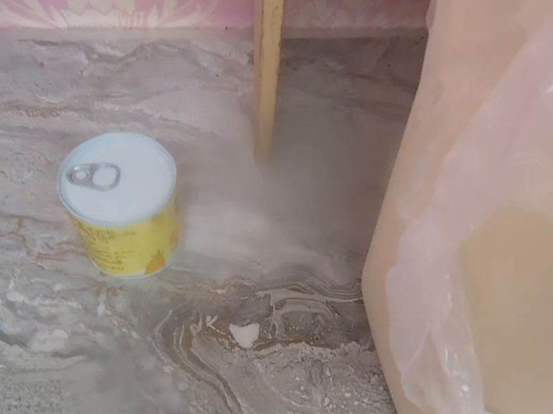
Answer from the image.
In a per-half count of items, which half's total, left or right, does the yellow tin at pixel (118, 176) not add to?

right

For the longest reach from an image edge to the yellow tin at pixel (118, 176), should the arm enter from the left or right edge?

right

